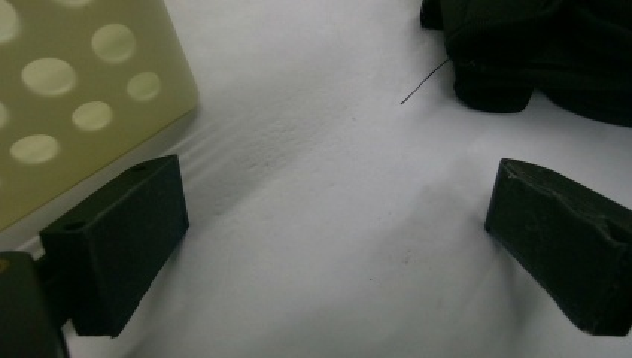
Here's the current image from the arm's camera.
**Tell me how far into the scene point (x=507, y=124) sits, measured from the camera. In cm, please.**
11.4 centimetres

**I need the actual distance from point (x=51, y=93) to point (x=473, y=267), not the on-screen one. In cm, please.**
11.7 centimetres

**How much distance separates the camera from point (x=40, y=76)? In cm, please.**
6.9 centimetres

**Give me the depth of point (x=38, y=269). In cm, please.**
5.5 centimetres

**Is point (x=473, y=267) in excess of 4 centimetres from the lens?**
Yes

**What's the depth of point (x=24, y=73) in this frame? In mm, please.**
67 millimetres

